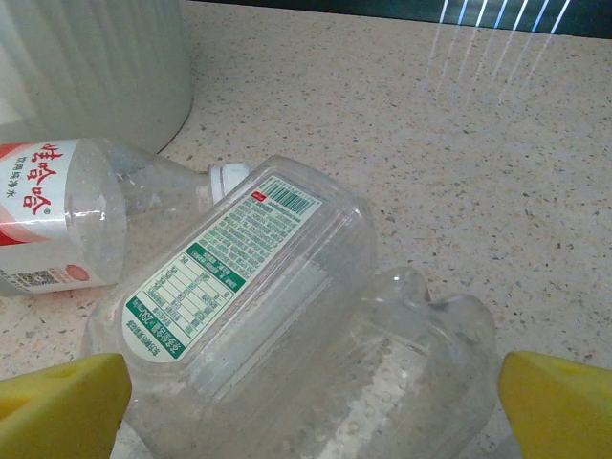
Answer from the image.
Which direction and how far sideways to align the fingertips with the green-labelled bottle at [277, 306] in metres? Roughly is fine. Left: 0.01 meters.
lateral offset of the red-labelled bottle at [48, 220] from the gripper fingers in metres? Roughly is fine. Left: 0.10 meters.
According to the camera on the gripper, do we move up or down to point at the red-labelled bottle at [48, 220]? Up.
